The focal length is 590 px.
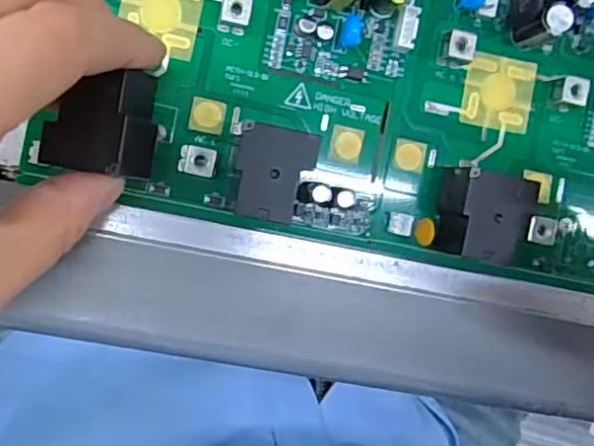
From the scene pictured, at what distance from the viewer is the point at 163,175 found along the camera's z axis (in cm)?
20.6

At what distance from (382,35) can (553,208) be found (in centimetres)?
9.5

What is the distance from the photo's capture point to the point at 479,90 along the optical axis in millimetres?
231

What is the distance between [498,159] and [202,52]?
12.1 centimetres

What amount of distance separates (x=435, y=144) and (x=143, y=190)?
0.11 m

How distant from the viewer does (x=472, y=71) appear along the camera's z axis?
0.23 m

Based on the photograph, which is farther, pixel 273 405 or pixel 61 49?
pixel 273 405

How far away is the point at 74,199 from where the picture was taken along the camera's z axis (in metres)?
0.15

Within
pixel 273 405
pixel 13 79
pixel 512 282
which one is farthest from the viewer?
pixel 273 405

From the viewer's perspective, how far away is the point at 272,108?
21.3cm

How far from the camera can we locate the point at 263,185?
19.5 centimetres

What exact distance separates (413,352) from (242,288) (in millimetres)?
68

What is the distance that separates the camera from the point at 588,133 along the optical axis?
0.24 m

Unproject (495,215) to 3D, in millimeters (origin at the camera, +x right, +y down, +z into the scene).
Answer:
(68, -3, 215)

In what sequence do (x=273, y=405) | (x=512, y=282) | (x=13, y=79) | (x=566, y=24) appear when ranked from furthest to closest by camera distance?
(x=273, y=405), (x=512, y=282), (x=566, y=24), (x=13, y=79)

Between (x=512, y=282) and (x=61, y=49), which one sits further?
(x=512, y=282)

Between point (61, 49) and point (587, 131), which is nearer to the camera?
point (61, 49)

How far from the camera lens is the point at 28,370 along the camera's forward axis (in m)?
0.34

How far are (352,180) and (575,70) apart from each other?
0.324ft

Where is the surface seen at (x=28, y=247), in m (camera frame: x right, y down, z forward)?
(-0.067, 0.006, 0.142)

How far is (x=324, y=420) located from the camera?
314 mm

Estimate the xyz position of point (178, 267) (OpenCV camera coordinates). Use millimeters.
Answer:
(-42, 15, 204)

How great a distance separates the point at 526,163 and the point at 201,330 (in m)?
0.14
